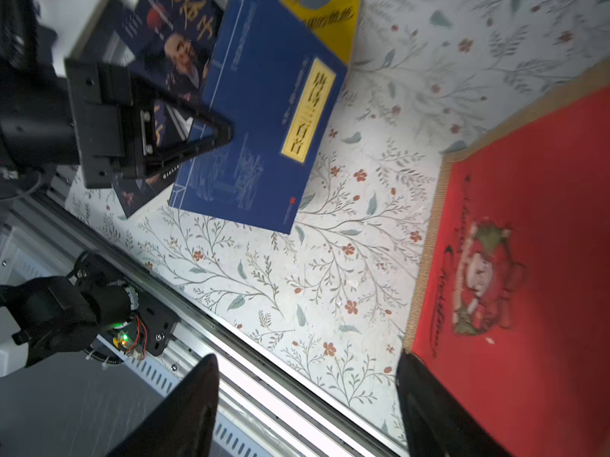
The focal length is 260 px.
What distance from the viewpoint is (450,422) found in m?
0.063

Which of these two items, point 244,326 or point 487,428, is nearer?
point 487,428

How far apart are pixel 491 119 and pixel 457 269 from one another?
0.679 ft

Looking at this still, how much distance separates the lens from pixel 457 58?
332 mm

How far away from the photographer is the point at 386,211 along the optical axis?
13.68 inches

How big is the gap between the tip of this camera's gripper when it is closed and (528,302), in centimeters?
13.9

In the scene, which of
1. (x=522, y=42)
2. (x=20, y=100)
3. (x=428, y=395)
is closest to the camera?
(x=428, y=395)

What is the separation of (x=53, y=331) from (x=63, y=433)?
29.7cm

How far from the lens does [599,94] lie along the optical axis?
0.126 m

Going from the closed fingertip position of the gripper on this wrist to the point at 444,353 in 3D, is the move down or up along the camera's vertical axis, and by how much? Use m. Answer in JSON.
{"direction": "down", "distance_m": 0.059}

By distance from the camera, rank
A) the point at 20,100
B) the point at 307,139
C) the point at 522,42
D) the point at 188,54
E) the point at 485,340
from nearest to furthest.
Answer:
the point at 20,100
the point at 485,340
the point at 307,139
the point at 522,42
the point at 188,54

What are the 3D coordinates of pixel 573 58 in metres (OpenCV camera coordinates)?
(0.330, -0.195, 0.302)

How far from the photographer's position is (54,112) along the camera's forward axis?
154 mm

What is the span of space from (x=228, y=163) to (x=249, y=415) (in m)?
0.344

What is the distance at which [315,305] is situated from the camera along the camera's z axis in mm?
366

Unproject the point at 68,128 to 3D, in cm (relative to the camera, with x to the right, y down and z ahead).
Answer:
(-14.0, -5.5, 15.6)

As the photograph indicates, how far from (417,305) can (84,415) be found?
57.1 cm

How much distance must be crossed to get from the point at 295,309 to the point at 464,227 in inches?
9.39

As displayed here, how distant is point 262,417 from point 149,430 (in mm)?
377

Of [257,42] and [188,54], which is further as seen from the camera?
[188,54]

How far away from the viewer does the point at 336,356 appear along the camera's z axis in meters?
0.357

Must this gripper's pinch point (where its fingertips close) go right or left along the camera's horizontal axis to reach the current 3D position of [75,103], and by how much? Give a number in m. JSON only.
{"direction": "left", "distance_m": 0.128}

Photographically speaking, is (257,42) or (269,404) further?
(269,404)

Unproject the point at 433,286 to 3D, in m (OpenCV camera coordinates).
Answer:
(0.151, 0.063, 0.297)

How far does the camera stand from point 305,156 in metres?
0.287

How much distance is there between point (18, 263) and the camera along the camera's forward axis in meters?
0.501

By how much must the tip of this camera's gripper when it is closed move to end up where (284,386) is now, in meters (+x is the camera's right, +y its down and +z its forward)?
(-0.032, 0.161, 0.276)
